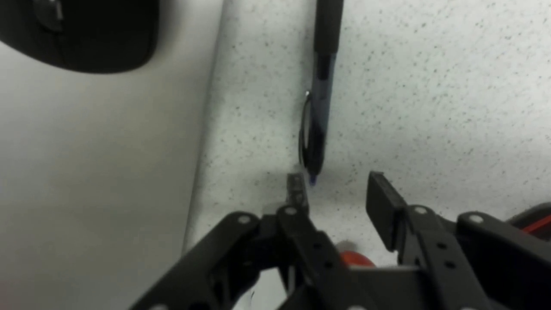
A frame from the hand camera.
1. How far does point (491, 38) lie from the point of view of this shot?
~6.3 inches
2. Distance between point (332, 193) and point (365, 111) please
~2.4 inches
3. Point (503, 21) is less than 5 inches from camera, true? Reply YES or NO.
NO
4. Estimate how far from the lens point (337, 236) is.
~9.4 inches
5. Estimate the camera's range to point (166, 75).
~5.4 inches
